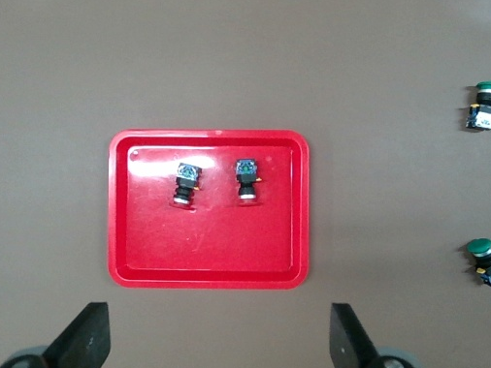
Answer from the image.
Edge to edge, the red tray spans 332 mm.
